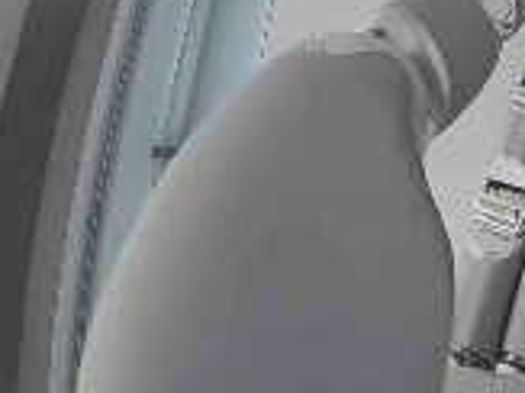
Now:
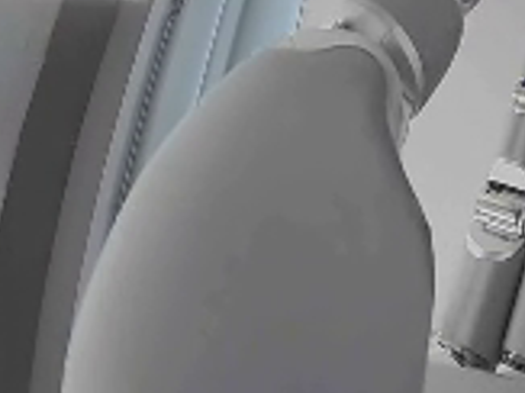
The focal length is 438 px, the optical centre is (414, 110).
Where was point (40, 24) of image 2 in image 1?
[14, 5]
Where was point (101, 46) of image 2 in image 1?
[76, 24]
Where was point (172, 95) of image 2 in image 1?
[149, 70]
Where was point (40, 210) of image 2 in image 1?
[21, 194]
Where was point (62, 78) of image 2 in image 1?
[39, 60]
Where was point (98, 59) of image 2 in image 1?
[74, 38]
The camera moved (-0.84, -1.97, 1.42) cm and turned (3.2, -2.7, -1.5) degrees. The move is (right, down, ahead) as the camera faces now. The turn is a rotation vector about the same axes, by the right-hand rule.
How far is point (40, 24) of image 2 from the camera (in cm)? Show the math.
In image 1: (14, 5)
Lens distortion: too large to triangulate
Estimated depth: about 134.3 cm
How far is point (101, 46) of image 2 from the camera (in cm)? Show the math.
In image 1: (76, 24)
Lens distortion: too large to triangulate
Estimated depth: about 162.2 cm
